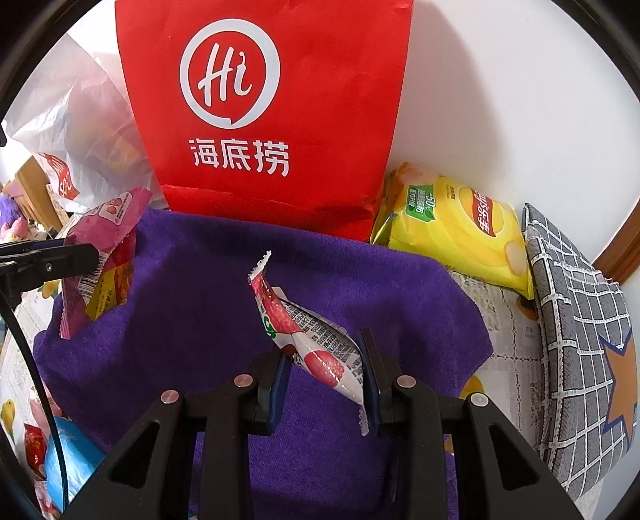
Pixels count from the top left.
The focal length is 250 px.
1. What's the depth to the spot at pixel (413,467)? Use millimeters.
43 millimetres
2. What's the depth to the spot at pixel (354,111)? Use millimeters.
118 millimetres
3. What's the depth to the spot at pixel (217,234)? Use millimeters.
199 millimetres
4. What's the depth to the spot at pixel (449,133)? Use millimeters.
208 millimetres
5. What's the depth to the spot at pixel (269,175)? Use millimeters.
170 millimetres
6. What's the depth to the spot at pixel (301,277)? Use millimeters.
195 millimetres
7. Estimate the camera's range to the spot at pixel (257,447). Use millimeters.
122 millimetres
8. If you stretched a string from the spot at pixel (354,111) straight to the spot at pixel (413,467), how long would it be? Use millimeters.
157 millimetres
